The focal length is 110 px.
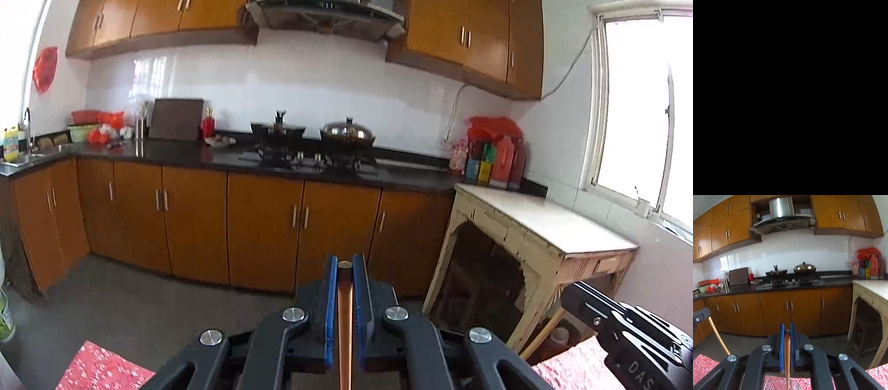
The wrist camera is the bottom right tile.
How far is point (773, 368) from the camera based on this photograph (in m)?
0.06

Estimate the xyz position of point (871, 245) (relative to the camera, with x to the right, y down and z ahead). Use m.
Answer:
(1.449, -0.858, 1.486)

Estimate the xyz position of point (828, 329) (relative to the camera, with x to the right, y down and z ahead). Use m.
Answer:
(0.507, 0.483, 1.374)

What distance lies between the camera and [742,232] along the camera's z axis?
1.34 meters

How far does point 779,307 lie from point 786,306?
3.43 inches

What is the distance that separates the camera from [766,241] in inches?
67.08

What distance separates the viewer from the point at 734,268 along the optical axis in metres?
1.89

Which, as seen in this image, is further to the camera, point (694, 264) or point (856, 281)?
point (694, 264)

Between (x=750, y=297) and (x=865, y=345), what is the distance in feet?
4.85

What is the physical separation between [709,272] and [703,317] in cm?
252.5

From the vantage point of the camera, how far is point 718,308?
148.8 cm

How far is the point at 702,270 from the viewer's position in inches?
78.56

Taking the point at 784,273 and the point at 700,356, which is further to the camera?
the point at 784,273

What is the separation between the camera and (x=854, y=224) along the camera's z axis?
113.8cm

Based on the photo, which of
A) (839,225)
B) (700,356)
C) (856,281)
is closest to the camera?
(700,356)

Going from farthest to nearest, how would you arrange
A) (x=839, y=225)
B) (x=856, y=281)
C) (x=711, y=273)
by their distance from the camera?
(x=711, y=273)
(x=839, y=225)
(x=856, y=281)

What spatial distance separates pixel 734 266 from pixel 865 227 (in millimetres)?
2280

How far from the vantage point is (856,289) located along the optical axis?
40.71 inches

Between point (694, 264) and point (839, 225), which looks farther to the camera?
point (694, 264)

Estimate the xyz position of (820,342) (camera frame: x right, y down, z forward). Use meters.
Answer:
(0.398, 0.654, 1.323)

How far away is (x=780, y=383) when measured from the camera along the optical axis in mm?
303

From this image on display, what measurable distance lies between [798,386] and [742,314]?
136.6 centimetres

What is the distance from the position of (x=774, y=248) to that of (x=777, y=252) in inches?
3.53
